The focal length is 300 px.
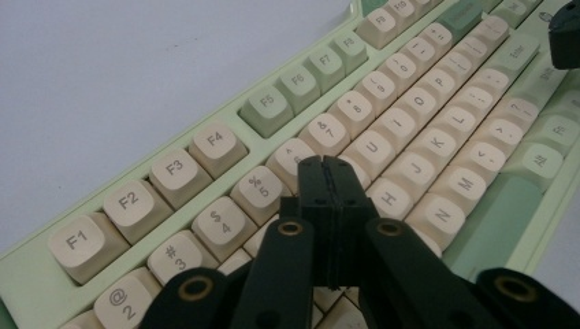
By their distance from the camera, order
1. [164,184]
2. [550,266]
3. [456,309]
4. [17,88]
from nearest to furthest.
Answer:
[456,309] → [164,184] → [550,266] → [17,88]

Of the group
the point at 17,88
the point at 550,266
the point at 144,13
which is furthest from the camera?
the point at 144,13

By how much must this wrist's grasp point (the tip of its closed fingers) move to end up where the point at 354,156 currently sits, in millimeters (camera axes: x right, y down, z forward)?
(18, -11, 11)

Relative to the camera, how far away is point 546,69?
159 mm

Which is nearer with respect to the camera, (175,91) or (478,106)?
(478,106)

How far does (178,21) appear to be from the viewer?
21.6 centimetres

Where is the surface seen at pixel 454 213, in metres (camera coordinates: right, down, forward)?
(0.064, 0.019, 0.115)

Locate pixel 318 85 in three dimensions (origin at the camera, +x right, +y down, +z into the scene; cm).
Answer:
(1.3, -3.7, 14.0)

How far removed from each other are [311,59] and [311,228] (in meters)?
0.097

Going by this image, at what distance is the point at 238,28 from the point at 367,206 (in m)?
0.186

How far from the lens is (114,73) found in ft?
0.617

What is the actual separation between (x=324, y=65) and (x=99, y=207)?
0.112 m

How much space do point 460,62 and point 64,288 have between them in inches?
7.89

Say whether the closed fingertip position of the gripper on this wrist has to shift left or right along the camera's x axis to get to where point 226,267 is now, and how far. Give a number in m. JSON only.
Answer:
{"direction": "left", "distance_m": 0.031}

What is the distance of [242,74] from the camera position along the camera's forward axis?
0.190 metres

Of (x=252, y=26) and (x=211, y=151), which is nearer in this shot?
(x=211, y=151)

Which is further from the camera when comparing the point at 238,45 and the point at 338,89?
the point at 238,45

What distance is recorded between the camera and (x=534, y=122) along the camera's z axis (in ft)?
0.483

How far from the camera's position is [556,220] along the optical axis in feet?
0.407

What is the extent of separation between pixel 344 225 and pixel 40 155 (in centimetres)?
16.9

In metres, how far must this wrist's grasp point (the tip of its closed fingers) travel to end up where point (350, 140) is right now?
0.032

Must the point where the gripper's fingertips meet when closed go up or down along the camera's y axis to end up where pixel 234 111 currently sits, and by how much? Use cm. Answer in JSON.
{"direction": "up", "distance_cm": 3.2}

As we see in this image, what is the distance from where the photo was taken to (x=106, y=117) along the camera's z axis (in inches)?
6.71

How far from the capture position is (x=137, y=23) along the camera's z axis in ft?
0.700

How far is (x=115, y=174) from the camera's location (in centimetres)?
15.1

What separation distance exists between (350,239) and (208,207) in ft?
0.180

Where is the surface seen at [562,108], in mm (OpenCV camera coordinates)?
(135, -28, 146)
